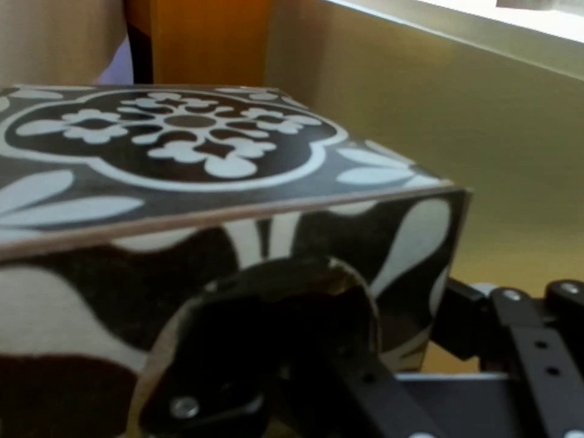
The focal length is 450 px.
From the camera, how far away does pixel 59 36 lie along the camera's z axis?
0.978ft

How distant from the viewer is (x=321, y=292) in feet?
0.319

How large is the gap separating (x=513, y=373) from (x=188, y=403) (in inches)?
2.57

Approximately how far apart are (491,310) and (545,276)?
124 millimetres

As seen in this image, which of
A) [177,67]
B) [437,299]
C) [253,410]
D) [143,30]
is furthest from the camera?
[143,30]

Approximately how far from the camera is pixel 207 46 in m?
0.259

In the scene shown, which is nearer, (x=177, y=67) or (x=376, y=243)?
(x=376, y=243)

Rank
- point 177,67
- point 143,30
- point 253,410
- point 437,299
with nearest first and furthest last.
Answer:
1. point 253,410
2. point 437,299
3. point 177,67
4. point 143,30

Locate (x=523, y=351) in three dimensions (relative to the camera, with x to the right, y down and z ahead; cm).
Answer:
(4.9, 2.8, 9.2)

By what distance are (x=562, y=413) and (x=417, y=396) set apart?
0.97 inches

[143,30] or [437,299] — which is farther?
[143,30]

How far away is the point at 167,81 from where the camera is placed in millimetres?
259

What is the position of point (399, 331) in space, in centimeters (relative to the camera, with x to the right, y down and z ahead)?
(2.5, 2.6, 10.2)

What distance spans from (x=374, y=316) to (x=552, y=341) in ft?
0.128

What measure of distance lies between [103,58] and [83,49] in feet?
0.050

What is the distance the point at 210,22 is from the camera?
0.252 meters

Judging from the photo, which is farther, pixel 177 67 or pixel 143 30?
pixel 143 30

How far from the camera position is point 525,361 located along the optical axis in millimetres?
89

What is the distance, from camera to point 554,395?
0.078m

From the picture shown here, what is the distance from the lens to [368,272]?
10.1 centimetres

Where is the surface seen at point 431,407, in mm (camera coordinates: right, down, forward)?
(24, 33, 76)

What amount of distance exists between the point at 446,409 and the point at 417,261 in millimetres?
39

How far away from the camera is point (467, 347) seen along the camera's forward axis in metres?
0.097
